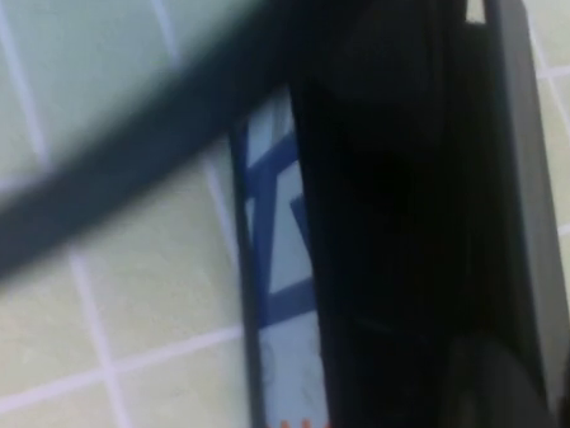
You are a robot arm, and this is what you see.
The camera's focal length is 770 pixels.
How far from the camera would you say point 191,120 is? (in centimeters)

roughly 20.3 cm

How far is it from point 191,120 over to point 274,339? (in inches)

roughly 2.5 in

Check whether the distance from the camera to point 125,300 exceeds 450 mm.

no

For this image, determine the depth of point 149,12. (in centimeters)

roughly 20.8 cm

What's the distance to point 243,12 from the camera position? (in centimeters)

roughly 22.0 cm

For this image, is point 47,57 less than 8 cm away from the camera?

no

